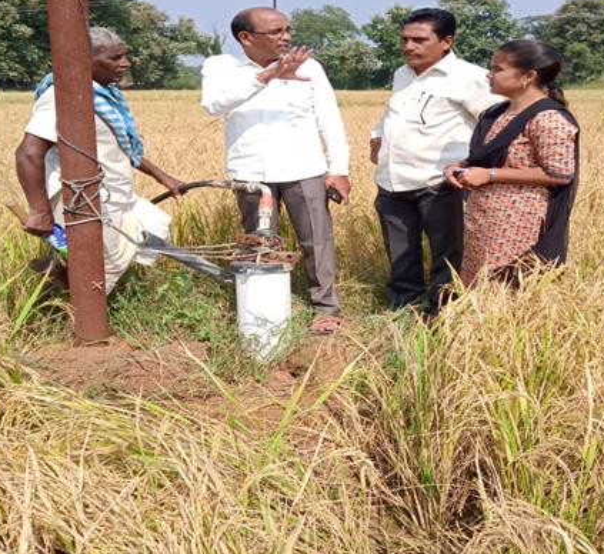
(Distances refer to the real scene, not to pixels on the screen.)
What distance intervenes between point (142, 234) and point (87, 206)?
1.93 feet

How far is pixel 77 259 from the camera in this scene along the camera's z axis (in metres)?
2.93

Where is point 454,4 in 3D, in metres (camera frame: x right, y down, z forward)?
(13.35, -23.79, 61.26)

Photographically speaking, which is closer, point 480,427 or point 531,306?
point 480,427

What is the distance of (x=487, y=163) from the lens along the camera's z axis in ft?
9.66

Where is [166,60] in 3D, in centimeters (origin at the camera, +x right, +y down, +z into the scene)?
(-930, -1488, 4935)

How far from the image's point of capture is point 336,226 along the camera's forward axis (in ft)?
16.0

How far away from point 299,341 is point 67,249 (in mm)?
1070

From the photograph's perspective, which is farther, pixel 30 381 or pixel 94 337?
pixel 94 337

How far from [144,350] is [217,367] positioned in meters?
0.33

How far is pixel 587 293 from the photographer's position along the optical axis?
2532mm

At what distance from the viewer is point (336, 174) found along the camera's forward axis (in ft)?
11.9

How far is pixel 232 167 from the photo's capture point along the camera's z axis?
3.56m

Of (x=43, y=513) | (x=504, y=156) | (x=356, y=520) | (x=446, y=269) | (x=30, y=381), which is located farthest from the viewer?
(x=446, y=269)

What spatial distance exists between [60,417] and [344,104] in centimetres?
2329

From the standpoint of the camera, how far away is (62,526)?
161cm

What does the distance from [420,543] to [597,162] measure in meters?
5.63

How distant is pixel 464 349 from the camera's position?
7.43ft

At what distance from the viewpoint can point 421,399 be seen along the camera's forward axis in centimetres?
232

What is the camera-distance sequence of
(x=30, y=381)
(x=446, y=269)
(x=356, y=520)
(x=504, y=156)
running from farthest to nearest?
(x=446, y=269), (x=504, y=156), (x=30, y=381), (x=356, y=520)

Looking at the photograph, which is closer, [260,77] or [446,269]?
[260,77]

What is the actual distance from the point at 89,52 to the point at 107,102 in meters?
0.48

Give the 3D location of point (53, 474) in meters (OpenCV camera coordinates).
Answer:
(-0.60, 0.48, 1.77)
